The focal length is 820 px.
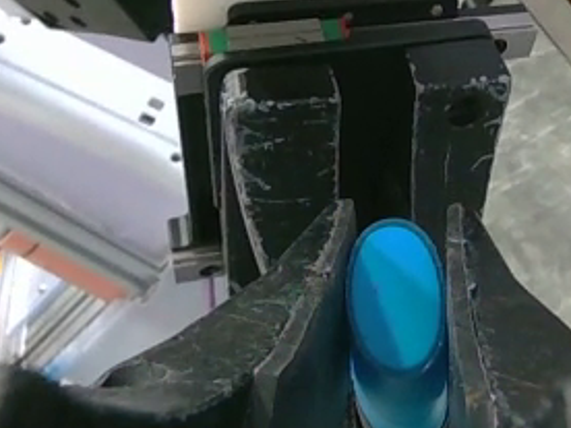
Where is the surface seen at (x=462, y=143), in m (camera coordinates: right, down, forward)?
(0.037, -0.015, 0.167)

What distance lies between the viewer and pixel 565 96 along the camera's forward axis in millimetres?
540

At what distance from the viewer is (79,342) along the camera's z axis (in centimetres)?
90.3

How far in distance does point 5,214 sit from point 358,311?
2.419ft

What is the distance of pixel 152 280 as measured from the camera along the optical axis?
848 mm

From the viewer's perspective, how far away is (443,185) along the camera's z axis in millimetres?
174

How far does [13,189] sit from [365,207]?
0.654 m

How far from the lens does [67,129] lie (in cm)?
48.1

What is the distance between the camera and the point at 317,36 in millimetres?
163

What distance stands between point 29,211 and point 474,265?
0.732 metres

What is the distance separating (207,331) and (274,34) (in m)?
0.087

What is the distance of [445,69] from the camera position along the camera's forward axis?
0.524 ft

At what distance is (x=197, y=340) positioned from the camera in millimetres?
89

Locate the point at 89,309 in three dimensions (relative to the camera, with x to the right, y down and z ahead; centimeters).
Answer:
(-20.3, 9.9, 93.1)

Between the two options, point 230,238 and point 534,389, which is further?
point 230,238

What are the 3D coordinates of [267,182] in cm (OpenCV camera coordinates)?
(-0.3, -0.6, 16.4)

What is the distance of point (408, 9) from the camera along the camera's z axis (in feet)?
0.558

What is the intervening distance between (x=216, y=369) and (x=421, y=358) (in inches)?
0.78
